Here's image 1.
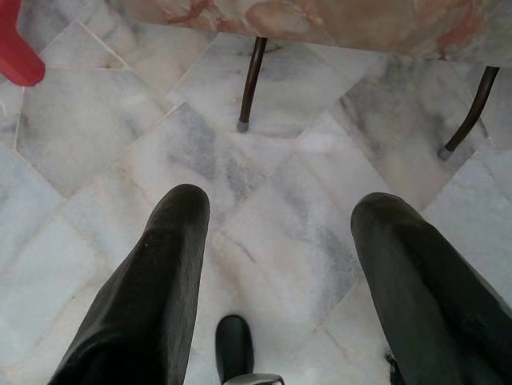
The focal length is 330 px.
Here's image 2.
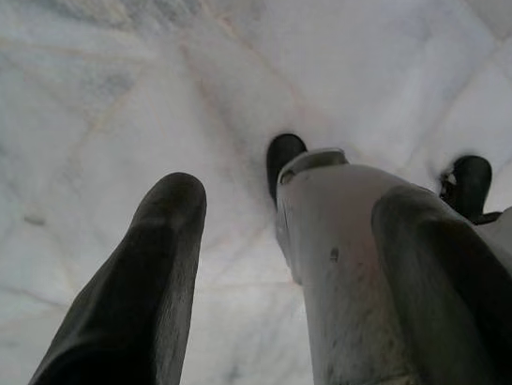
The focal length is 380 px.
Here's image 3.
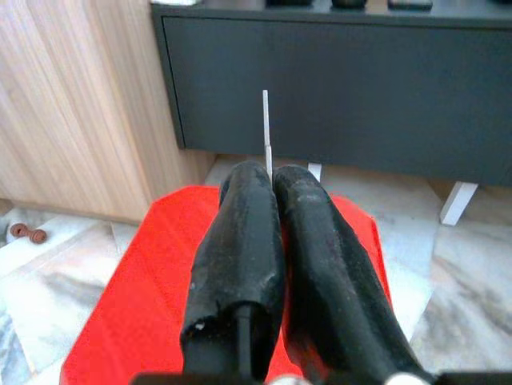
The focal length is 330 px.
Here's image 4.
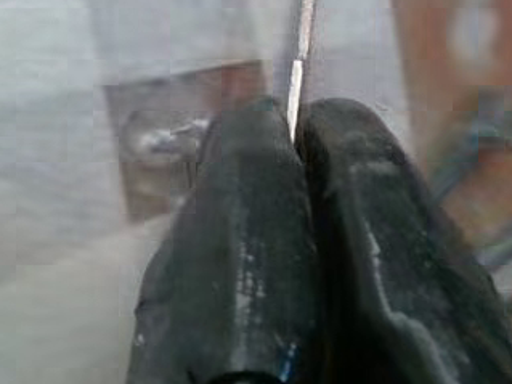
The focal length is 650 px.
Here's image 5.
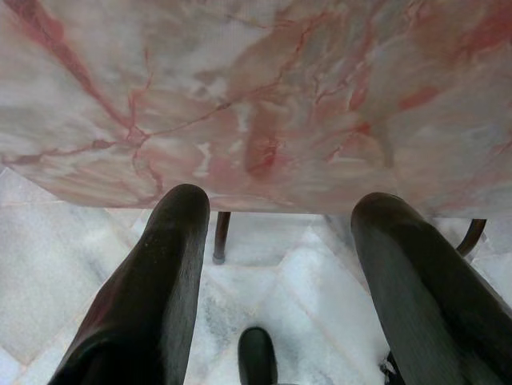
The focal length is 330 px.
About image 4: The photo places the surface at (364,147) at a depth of 8.2 cm.
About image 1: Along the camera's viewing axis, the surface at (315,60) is 77.7 cm out.
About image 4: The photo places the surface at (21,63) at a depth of 10.0 cm.
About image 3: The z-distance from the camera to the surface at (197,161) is 95.2 cm.
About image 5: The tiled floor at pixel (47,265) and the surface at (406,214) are 74.1 cm apart.
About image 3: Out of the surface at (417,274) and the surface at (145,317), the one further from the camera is the surface at (417,274).
